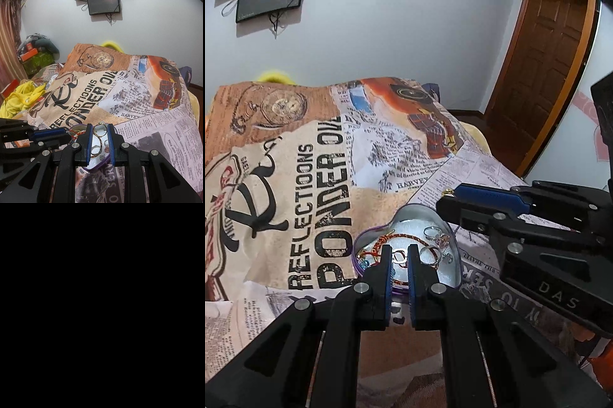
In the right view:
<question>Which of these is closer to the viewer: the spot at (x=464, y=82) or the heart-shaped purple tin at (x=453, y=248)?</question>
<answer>heart-shaped purple tin at (x=453, y=248)</answer>
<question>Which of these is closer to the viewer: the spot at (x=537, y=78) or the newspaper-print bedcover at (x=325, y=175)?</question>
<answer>newspaper-print bedcover at (x=325, y=175)</answer>
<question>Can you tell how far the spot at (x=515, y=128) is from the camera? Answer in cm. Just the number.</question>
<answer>161.8</answer>
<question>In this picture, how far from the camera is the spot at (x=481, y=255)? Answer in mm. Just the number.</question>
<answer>202</answer>
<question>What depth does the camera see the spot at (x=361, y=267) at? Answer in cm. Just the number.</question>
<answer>14.9</answer>
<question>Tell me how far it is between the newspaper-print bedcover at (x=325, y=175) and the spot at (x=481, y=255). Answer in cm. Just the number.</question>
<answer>21.5</answer>
